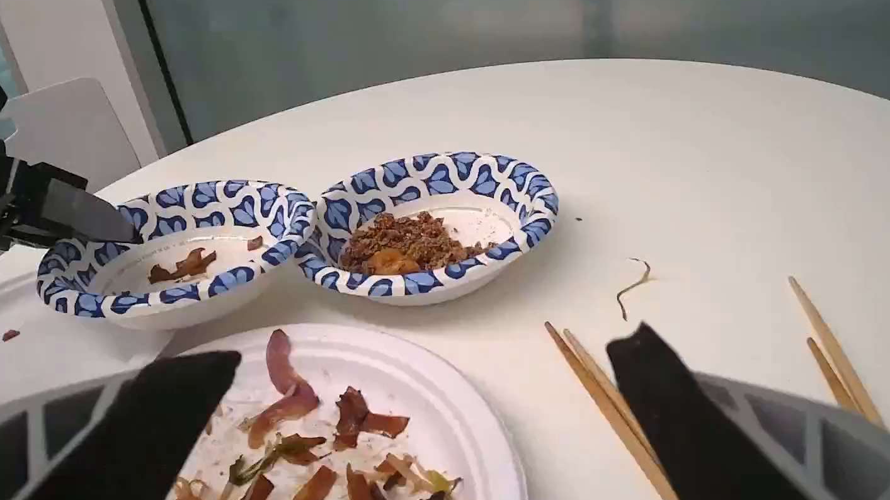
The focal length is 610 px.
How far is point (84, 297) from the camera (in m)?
0.353
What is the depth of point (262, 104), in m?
1.230
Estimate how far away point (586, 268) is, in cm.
39.2
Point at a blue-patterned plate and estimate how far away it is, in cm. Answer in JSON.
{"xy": [67, 274], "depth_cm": 39.5}
